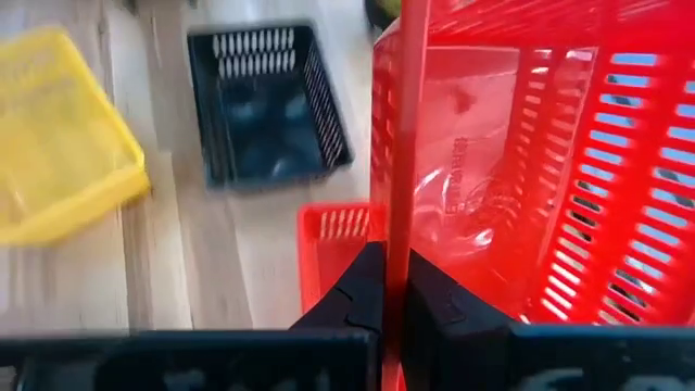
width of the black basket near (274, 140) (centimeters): 12.6
